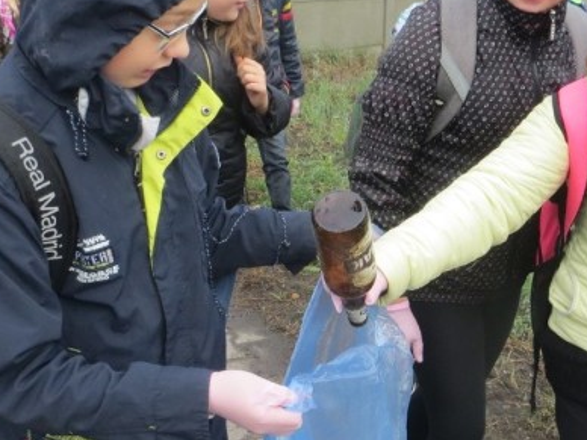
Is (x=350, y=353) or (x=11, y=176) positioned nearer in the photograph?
(x=11, y=176)

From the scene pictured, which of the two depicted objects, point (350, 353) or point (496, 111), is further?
point (496, 111)

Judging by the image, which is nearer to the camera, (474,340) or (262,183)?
(474,340)

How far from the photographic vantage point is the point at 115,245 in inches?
66.5

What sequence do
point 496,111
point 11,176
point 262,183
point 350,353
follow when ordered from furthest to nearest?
point 262,183, point 496,111, point 350,353, point 11,176

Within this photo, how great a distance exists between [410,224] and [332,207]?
1.04 ft

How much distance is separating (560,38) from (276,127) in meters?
1.40

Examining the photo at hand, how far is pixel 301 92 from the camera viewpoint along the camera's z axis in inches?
248

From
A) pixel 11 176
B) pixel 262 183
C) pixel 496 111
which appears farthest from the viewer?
pixel 262 183

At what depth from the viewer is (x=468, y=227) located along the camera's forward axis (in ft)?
6.74

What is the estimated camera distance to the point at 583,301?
2195mm

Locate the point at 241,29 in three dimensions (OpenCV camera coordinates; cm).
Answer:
(-18, -67, 346)

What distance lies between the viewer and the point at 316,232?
180 centimetres

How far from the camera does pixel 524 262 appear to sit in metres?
2.49

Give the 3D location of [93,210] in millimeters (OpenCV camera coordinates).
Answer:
(-341, -14, 1660)

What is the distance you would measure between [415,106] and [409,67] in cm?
10

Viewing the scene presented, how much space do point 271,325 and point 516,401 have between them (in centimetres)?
138

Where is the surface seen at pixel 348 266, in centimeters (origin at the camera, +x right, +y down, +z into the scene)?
(11, 9, 182)

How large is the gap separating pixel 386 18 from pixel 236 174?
8.32 m

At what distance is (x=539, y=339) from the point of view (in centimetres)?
240

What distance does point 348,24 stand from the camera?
449 inches

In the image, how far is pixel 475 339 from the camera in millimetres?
2471

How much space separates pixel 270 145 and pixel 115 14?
434 cm
